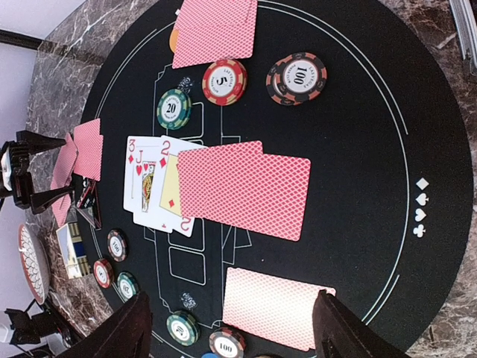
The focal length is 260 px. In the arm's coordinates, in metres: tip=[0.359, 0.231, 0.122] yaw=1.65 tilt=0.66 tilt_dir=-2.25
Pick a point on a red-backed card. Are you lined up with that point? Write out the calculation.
Red-backed card: at (270, 307)
Spot straight below the gripper: (301, 245)
Offset right in the picture ≈ -0.024 m
Offset up in the picture ≈ -0.059 m
Picture right, in the arm's axes = (cos(yaw), sin(yaw)) = (cos(1.65), sin(1.65)) = (-0.079, 0.997)
Picture up, in the arm's axes = (-sin(yaw), cos(yaw)) = (-0.997, -0.079)
Move = offset right * picture right + offset up * picture up = -0.024 * (-0.079, 0.997) + (-0.059) * (-0.997, -0.079) = (0.061, -0.019) m
Target = tip + move = (0.359, 0.231) + (0.061, -0.019) = (0.420, 0.212) m
Distance to move = sqrt(0.061^2 + (-0.019)^2) = 0.064 m
Lined up (within 0.02 m)? 0.064 >= 0.02, so no
